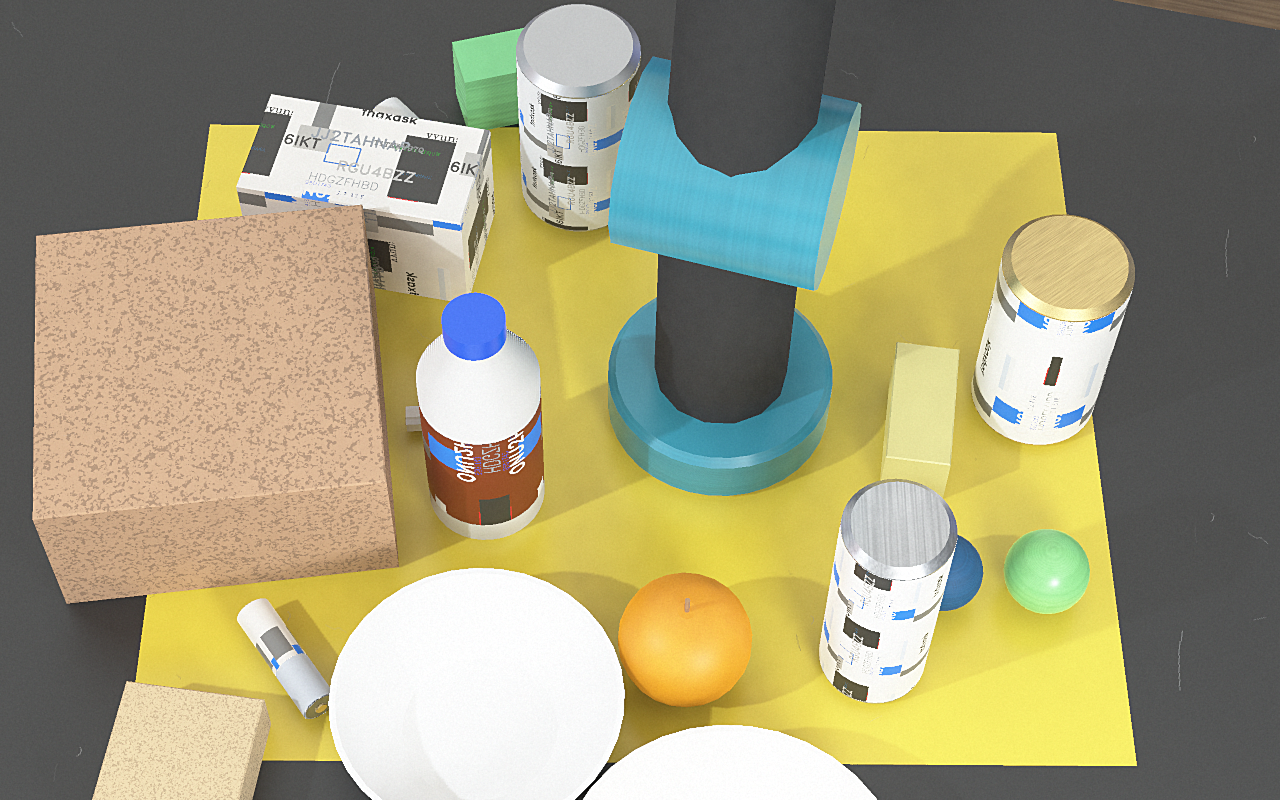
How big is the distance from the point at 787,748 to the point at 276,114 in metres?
0.45

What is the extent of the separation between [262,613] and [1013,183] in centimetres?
49.7

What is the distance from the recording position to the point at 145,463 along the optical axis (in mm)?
1112

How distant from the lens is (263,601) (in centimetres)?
114.9

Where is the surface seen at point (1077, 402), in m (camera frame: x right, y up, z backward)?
(0.226, -0.001, -1.193)

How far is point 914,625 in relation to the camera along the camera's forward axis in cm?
107.3

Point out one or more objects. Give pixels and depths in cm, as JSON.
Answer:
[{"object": "block", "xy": [920, 415], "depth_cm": 119.4}, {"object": "bowl", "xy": [476, 692], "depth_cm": 113.7}]

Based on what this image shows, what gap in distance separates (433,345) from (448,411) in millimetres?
34

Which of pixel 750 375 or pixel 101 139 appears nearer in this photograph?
pixel 750 375

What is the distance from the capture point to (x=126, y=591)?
116.2cm

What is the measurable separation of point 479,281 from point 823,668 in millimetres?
301

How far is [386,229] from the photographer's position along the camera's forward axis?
122.7 cm

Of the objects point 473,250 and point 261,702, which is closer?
point 261,702

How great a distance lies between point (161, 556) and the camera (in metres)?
1.14

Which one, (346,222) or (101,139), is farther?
(101,139)

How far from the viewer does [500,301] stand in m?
1.27

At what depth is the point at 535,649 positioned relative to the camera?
114.2cm

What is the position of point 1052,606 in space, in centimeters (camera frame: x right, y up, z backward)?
(20.5, -10.3, -114.6)
